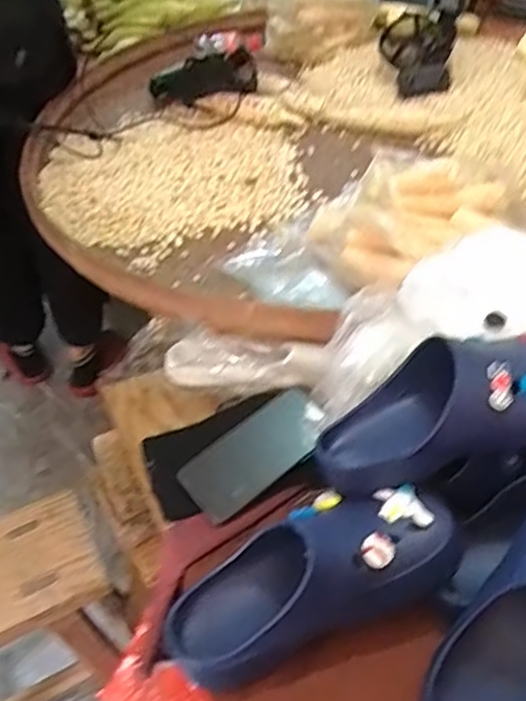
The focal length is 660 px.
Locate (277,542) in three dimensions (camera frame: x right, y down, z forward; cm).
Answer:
(1.4, 17.8, 61.1)

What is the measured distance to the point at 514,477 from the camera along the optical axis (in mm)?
658

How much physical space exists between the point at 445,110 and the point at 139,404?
34.99 inches

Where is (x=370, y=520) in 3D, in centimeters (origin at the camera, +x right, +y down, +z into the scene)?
(9.5, 15.0, 58.1)

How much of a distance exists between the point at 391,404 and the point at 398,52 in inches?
42.36

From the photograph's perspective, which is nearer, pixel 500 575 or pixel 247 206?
pixel 500 575

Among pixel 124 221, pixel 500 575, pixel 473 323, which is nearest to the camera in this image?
pixel 500 575

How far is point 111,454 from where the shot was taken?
82.2cm

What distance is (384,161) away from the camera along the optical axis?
0.854 metres

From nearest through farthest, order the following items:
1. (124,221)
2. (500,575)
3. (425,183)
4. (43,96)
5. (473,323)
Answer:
(500,575) → (473,323) → (425,183) → (124,221) → (43,96)

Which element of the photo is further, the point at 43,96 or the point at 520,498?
the point at 43,96

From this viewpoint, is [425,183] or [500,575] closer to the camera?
[500,575]

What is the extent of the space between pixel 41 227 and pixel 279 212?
1.242 feet

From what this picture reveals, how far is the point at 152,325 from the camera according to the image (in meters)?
0.921

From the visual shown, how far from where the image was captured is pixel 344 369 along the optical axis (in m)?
0.664

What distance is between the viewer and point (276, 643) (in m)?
0.541

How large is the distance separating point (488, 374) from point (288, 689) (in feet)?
1.057

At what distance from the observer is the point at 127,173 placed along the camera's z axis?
1.175 metres

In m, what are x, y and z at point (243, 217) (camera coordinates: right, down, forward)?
(-0.032, -0.219, 1.080)

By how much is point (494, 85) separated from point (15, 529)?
123.1cm

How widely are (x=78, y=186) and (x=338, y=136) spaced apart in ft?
1.627

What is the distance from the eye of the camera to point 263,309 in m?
0.778

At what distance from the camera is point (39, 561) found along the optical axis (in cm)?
83.8
